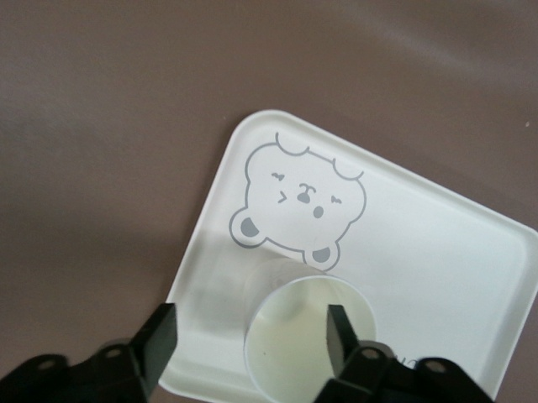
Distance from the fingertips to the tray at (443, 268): twenty centimetres.
